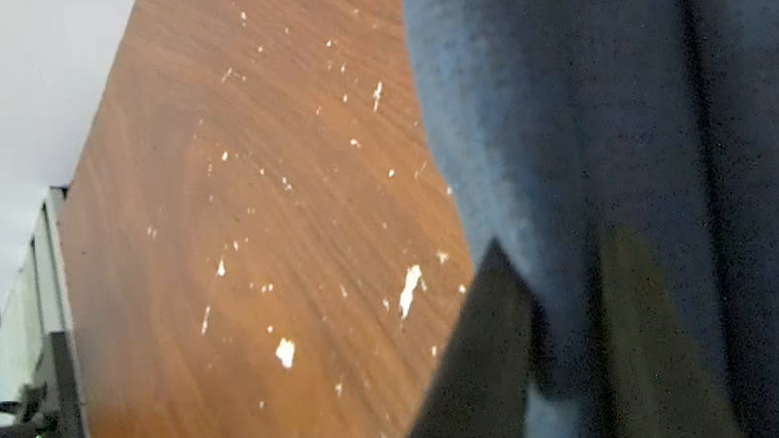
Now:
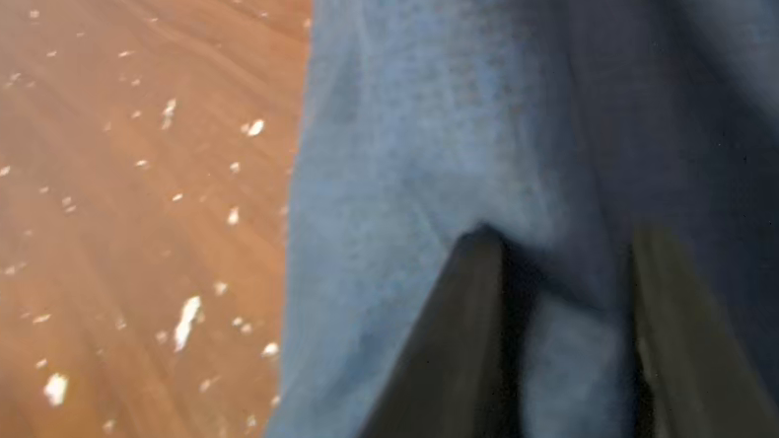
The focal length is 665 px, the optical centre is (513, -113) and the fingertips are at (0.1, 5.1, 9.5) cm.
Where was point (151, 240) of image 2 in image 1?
[368, 213]
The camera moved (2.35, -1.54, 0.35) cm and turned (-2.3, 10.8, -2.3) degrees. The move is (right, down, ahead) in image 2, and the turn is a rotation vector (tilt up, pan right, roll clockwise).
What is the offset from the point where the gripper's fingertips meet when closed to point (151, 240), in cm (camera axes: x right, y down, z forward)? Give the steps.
In image 1: (368, 213)
Lens distortion: small
With the camera's turn undone = (368, 213) rotated by (2.3, -10.8, 2.3) degrees = (220, 191)
Shift in x = 220 - 151 = 69 px
Pixels from centre = 220 - 513 = -293 px
Depth = (focal length * move right - pixels from centre * move ahead) / shift = (665 * 2.35 - (-293) * 0.35) / 69 = (1562.75 - (-102.55)) / 69 = 1665.3 / 69 = 24.1 cm
Right of the camera ~ -13.2 cm
Down from the camera ~ 11.9 cm
From the fingertips = (right, down, depth) - fingertips = (-13.2, 11.9, 24.1) - (0.1, 5.1, 9.5) = (-13.3, 6.8, 14.6) cm
Would closing now pinch that exact spot? no
